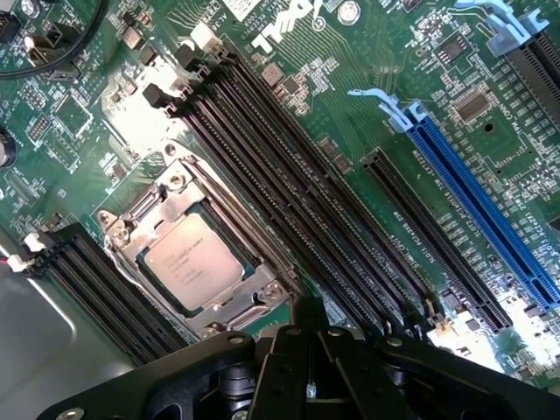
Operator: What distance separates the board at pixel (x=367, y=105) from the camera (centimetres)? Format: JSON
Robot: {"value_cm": 13.6}
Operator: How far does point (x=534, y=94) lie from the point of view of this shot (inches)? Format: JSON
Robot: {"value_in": 4.8}
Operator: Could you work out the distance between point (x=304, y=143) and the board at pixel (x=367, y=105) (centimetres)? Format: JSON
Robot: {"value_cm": 2.9}
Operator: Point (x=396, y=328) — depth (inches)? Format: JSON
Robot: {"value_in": 6.1}
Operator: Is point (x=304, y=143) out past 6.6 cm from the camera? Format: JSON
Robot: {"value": true}
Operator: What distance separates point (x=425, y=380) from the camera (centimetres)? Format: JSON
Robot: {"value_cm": 9.1}
